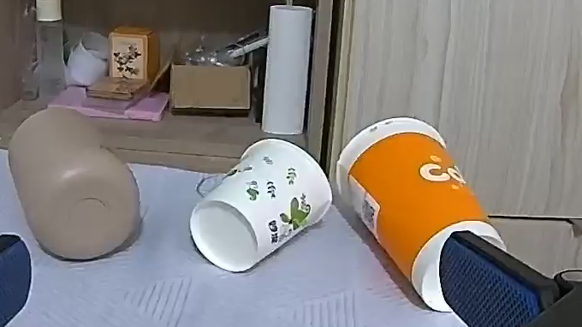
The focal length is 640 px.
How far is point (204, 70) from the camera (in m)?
0.94
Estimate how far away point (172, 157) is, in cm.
82.8
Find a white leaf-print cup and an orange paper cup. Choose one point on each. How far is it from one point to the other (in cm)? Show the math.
White leaf-print cup: at (261, 217), depth ≈ 38.7 cm
Orange paper cup: at (402, 196), depth ≈ 39.4 cm
Difference across the image ≈ 9.1 cm
Depth difference = 39.4 - 38.7 = 0.7 cm
Total distance = sqrt(difference across the image^2 + depth difference^2) = sqrt(9.1^2 + 0.7^2) = 9.1 cm
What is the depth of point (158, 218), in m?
0.46
